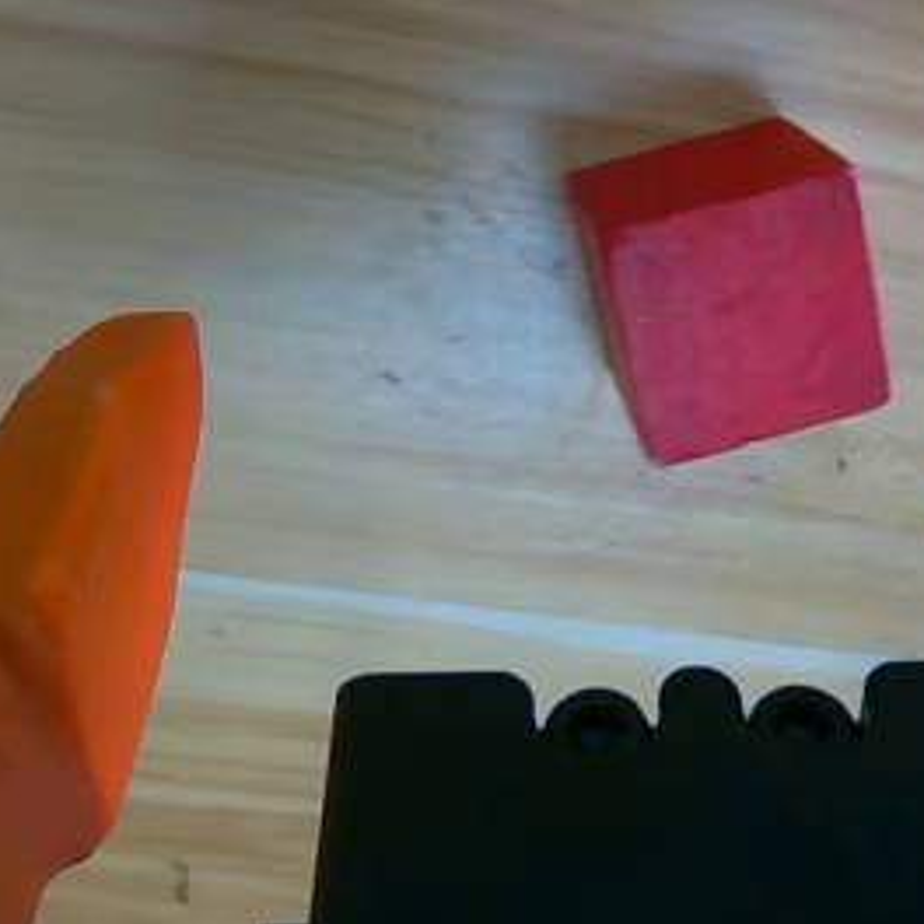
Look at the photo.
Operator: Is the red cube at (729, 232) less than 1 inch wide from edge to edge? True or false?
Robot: False.
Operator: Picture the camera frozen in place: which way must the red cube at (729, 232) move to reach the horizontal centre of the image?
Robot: Left.
